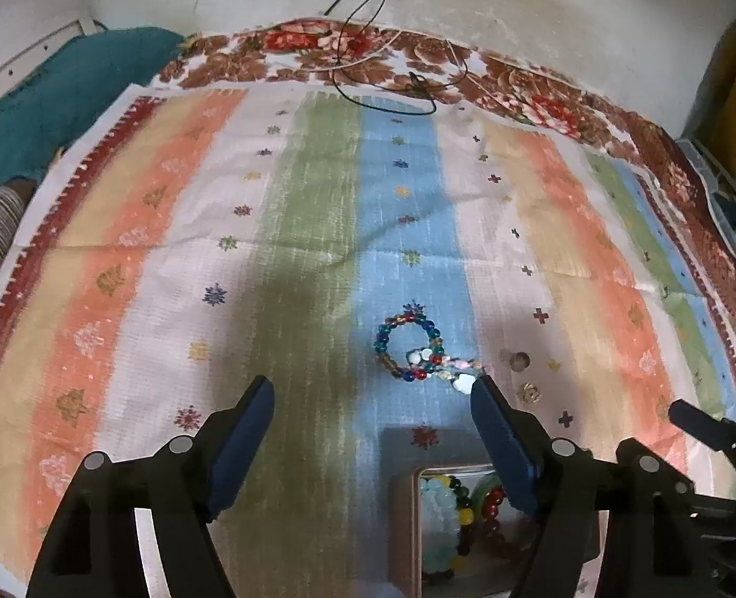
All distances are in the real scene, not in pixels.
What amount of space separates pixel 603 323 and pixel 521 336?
5.39 inches

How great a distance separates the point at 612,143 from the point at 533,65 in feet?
1.04

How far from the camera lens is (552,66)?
67.4cm

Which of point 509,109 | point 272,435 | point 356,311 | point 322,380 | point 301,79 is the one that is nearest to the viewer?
point 272,435

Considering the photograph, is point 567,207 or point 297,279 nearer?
point 297,279

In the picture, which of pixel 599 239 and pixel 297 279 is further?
pixel 599 239

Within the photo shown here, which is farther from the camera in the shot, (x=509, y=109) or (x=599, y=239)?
(x=509, y=109)

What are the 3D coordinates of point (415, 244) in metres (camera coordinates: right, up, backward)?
(0.050, 0.058, -0.344)

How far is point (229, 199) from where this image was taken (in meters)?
0.35

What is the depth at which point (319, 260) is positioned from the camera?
1.046 feet

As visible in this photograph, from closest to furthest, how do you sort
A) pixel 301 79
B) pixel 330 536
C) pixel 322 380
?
pixel 330 536
pixel 322 380
pixel 301 79

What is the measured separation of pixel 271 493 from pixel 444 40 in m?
0.95

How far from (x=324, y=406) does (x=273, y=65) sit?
688 millimetres

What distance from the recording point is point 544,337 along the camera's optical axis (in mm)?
303

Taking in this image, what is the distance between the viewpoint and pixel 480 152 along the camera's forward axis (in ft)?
1.56

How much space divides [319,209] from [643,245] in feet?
1.89

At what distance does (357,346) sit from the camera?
0.28 m

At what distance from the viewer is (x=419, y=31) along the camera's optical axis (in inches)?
25.28

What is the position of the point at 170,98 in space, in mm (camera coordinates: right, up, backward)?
(-400, 404, -482)

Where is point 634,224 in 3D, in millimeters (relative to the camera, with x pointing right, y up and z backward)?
(522, 146, -478)

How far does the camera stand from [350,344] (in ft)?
0.90

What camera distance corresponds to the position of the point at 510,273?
1.120 ft

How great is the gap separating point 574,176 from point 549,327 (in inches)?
15.53
